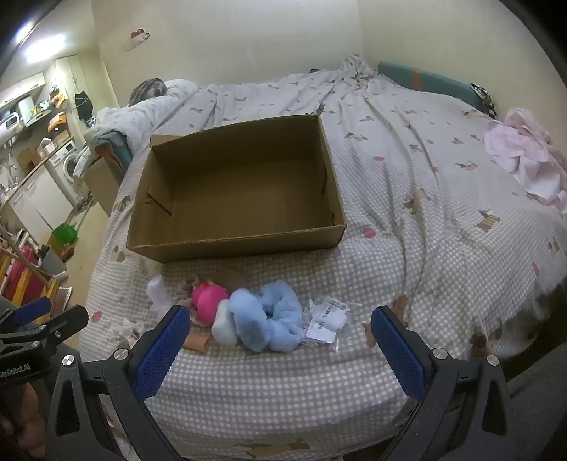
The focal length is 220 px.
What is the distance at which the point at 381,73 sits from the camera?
1044 mm

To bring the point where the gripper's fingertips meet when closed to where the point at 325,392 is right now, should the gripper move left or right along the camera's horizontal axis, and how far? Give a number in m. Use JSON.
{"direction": "right", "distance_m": 0.041}

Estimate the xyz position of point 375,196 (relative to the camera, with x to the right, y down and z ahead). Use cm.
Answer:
(16.1, -8.4, 34.3)

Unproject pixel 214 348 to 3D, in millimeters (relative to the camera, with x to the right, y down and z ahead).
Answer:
(-77, 117, 223)

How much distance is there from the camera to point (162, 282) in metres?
0.240

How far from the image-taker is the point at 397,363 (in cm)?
7.3

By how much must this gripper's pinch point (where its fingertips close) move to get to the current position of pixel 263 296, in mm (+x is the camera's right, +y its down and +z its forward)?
(-21, 18, 104)

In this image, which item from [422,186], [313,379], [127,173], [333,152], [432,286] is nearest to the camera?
[313,379]

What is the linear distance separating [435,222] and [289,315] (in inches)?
9.55

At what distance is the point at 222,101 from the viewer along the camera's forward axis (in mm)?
889

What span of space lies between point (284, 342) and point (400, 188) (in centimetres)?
31.9

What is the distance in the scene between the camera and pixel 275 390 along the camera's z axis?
0.180 metres

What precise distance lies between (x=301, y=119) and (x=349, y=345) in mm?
299

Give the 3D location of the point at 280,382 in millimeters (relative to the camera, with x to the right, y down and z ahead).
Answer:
(-1, 135, 185)

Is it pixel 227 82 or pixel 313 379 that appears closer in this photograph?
pixel 313 379

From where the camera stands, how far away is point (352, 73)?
1.131 metres

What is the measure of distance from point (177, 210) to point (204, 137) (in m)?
0.144

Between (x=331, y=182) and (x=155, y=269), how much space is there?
28.8cm

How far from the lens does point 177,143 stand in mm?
298

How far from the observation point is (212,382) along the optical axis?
0.607 ft

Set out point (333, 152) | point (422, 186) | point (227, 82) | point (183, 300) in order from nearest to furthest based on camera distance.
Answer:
1. point (183, 300)
2. point (422, 186)
3. point (333, 152)
4. point (227, 82)

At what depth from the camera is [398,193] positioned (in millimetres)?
333

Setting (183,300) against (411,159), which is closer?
(183,300)

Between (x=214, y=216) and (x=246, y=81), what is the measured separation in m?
1.583

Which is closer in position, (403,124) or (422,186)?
(422,186)

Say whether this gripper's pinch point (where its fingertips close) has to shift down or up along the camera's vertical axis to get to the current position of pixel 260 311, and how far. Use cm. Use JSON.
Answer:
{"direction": "down", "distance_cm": 2.6}

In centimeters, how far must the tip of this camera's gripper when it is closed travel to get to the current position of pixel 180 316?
6.1
